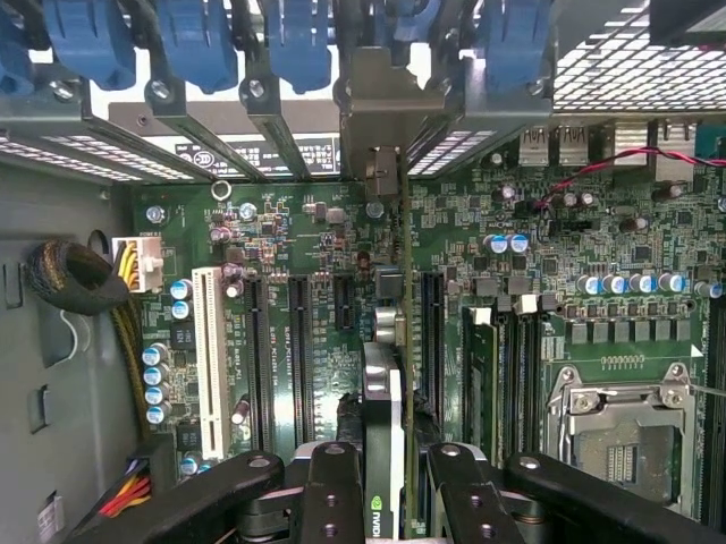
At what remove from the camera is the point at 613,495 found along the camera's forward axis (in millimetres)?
85

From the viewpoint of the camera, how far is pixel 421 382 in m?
0.214

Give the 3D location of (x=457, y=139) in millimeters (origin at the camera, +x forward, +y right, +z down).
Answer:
(124, 27, -38)

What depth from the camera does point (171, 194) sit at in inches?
7.97

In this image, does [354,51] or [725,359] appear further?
[725,359]

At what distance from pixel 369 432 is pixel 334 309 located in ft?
0.275

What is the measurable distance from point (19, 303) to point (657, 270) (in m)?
0.265

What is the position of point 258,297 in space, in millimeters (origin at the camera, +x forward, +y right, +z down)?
(205, -48, 9)

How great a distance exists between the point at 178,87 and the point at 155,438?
0.556 ft

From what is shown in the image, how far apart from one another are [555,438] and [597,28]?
0.596 feet

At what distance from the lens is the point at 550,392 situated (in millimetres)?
217

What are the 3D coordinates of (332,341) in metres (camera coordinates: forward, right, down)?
(0.212, -0.014, 0.030)

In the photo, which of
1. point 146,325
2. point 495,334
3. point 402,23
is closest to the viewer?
point 402,23

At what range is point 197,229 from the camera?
0.671 feet

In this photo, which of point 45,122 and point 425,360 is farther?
point 425,360

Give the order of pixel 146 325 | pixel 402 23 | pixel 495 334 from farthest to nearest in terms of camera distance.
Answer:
pixel 146 325, pixel 495 334, pixel 402 23

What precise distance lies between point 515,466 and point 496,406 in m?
0.125

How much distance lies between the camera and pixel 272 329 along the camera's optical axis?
0.210 meters

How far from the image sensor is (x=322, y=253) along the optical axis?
208 millimetres

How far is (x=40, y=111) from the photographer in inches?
3.70

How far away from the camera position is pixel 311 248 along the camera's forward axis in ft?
0.681

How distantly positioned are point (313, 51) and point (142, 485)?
0.186 metres
